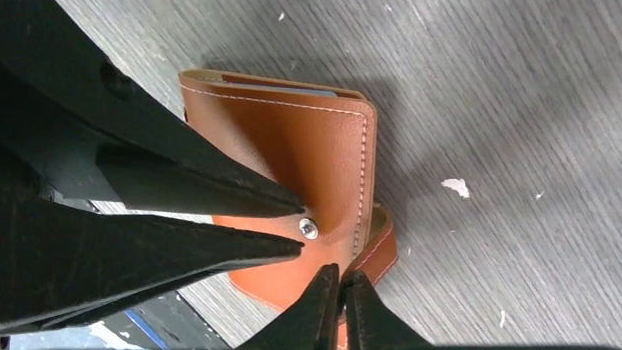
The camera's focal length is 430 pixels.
The brown leather cover at (298, 133) on the left side of the tool?
Yes
How far forward of the tool tip is the silver stud at (307, 223), along the tool axis? (in cm)
2
Looking at this frame, should the TCP go left to align with the silver stud at (307, 223)?
Yes
What's the z-distance of the brown leather cover at (298, 133) from the camera? (in cm)
14
